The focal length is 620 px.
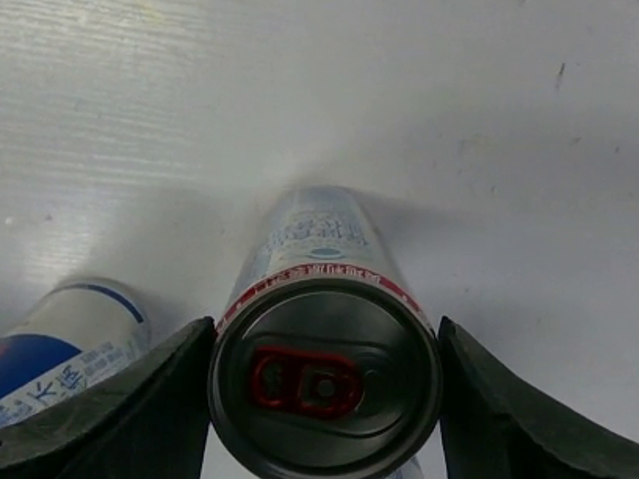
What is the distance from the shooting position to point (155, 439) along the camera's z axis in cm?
10.2

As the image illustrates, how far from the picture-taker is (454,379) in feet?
0.382

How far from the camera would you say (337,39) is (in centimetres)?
25.3

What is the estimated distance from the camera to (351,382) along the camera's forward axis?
0.125 metres

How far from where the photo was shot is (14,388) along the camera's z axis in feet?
0.597

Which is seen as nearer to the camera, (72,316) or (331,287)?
(331,287)

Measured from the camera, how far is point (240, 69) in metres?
0.254

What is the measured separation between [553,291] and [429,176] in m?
0.082

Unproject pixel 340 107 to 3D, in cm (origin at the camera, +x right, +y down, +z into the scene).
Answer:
(0.9, -5.5, 25.9)

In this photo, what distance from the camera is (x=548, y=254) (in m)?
0.278

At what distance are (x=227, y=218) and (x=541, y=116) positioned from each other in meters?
0.142

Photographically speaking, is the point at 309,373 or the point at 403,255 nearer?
the point at 309,373

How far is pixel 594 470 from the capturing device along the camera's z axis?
0.197ft

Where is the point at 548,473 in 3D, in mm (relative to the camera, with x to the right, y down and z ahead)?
(23, 24, 61)

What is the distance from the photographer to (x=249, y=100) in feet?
0.844

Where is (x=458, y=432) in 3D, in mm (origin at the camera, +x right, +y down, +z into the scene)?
(26, 36, 112)

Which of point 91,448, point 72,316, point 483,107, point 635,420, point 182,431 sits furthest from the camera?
point 635,420

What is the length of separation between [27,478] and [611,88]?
268 mm

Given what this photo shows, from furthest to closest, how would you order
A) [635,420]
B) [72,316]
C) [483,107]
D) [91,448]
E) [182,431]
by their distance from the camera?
[635,420], [483,107], [72,316], [182,431], [91,448]

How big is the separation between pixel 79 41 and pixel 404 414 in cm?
20.3

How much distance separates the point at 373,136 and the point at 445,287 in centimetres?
7.6

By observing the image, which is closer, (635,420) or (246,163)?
(246,163)

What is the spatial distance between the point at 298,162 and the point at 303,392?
153 mm
